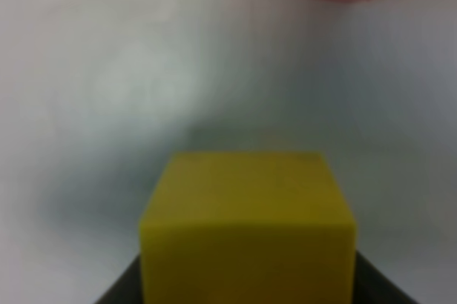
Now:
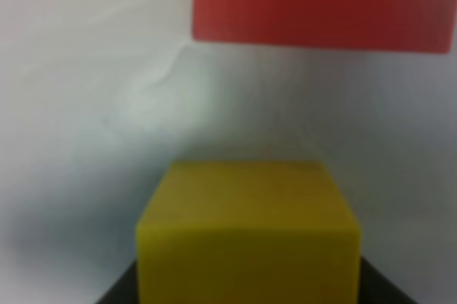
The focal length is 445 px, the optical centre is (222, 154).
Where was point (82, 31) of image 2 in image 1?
out of view
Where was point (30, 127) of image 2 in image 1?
[57, 55]
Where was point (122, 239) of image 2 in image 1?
[130, 161]
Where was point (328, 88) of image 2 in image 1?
[316, 38]
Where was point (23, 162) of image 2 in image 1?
[48, 86]
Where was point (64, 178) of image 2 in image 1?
[83, 103]
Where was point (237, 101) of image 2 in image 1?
[239, 44]
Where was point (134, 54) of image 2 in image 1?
out of view
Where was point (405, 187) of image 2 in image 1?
[375, 128]
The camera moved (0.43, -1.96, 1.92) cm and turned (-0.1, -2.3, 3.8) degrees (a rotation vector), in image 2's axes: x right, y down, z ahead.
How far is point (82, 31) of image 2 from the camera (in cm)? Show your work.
In image 1: out of view, so can't triangulate
Estimated depth: about 11.1 cm
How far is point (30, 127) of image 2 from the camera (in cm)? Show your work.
In image 1: (57, 55)
Lens distortion: small
With the camera's turn undone = (57, 55) rotated by (0.1, 2.3, -3.8) degrees = (71, 66)
Disparity in y = 66 - 127 = -61 px
Pixels from centre = 66 - 154 = -88 px
Depth = (focal length * move down - pixels from centre * move ahead) / disparity = (445 * (-1.96) - (-88) * 1.92) / (-61) = (-872.2 - (-168.96)) / (-61) = -703.24 / (-61) = 11.5 cm
